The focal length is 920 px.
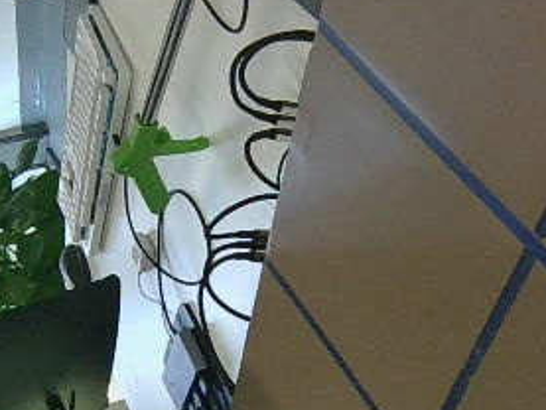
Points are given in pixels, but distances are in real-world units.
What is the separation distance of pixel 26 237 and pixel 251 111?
226.4cm

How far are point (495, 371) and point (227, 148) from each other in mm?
485

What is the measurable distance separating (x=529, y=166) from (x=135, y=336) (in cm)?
100.0

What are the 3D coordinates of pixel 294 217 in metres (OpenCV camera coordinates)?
(0.018, 0.011, 0.763)

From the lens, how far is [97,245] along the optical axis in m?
1.482

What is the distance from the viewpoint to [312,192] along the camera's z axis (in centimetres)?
72.9

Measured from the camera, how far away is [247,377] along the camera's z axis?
92.3 cm

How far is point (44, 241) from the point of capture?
2909mm

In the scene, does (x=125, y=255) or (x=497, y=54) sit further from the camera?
(x=125, y=255)

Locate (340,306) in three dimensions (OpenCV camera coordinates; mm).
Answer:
(54, 81, 733)

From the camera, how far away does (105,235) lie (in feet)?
4.738

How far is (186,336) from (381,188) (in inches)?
23.50

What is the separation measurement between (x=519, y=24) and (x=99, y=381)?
2.536 ft

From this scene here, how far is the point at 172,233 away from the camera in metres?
1.190

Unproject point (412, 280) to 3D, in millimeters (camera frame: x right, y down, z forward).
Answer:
(97, 53, 640)

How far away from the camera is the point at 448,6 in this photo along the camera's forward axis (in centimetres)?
55.0

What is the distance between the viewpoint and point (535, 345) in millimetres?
547

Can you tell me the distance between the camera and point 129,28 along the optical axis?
3.815ft

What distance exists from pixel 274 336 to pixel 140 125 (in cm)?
26.7
